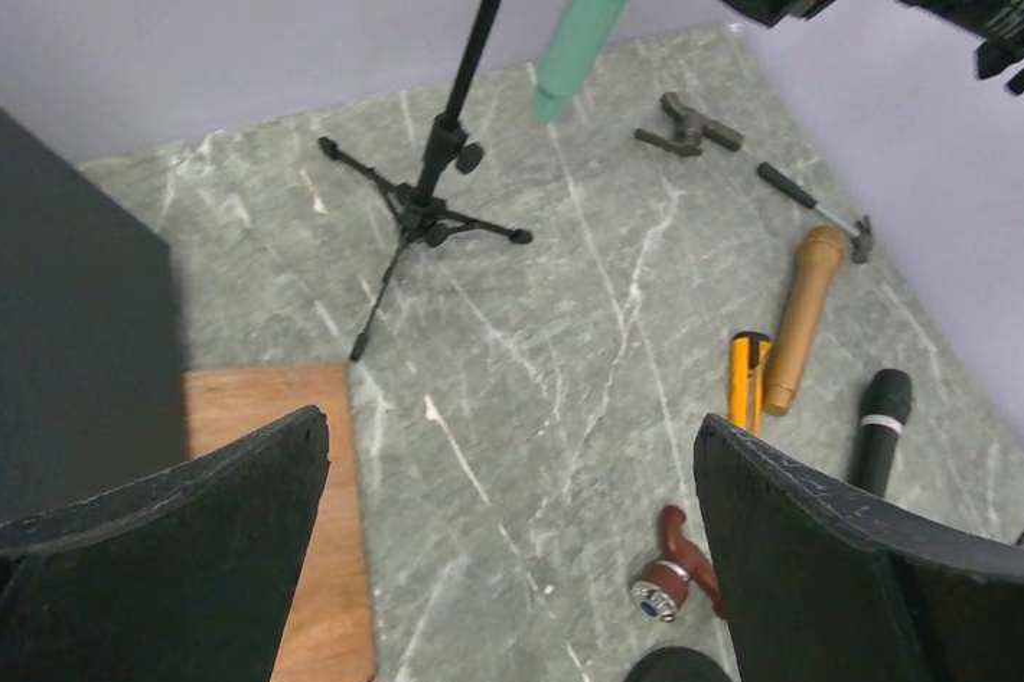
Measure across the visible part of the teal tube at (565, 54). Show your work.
True span: about 2.9 cm
Opposite edges: (548, 46), (591, 66)
Span in pixels = sqrt((591 - 548)^2 + (66 - 46)^2) = 47 px
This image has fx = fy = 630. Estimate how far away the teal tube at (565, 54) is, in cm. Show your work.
Distance = focal length * true span / span in pixels = 630 * 2.9 / 47 = 38.9 cm
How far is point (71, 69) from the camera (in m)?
0.397
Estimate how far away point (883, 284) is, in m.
0.738
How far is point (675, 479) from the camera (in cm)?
54.5
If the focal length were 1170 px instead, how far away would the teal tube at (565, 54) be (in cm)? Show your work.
Distance = focal length * true span / span in pixels = 1170 * 2.9 / 47 = 72.2 cm
